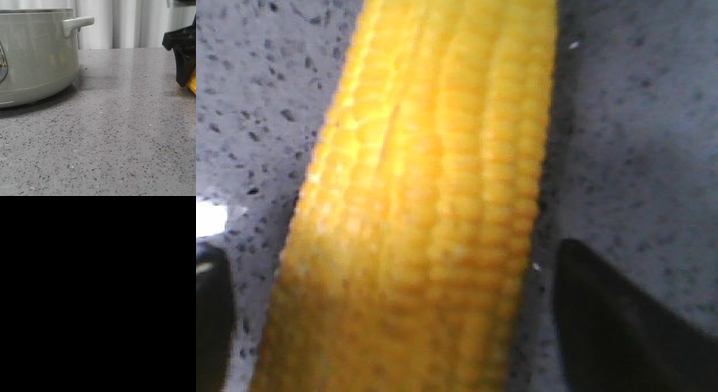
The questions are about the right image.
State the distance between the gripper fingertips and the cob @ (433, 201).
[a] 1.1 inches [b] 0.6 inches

[a]

